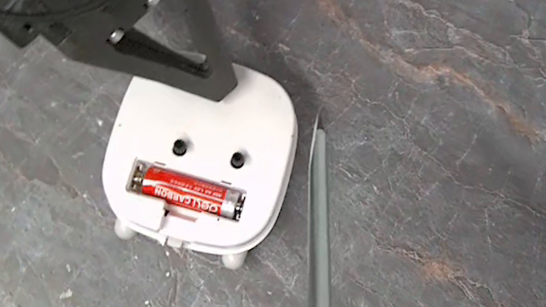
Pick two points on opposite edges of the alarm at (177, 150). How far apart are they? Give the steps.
Real size ≈ 9.3 cm
Edges: (111, 132), (289, 181)
Size in pixels = √((289 − 111)² + (181 − 132)²) = 185 px
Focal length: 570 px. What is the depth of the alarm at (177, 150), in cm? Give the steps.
Depth = focal length × real size / size in pixels = 570 × 9.3 / 185 = 28.7 cm
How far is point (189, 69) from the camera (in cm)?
26.9
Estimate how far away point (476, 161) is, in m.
0.346
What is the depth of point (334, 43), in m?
0.352
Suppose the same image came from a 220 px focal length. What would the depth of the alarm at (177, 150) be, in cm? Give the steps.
Depth = focal length × real size / size in pixels = 220 × 9.3 / 185 = 11.1 cm
